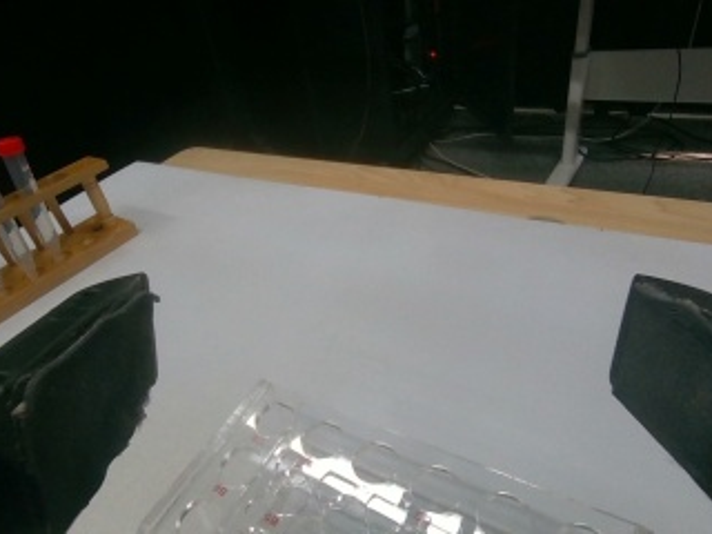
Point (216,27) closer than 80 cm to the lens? no
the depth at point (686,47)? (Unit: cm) 141.8 cm or so.
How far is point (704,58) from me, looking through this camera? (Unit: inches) Point (704,58) sits about 55.5 in away.
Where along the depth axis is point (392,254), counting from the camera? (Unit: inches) It's about 16.0 in away.
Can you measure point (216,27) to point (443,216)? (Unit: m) Approximately 1.448 m.
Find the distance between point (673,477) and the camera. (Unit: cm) 23.1 cm or so.
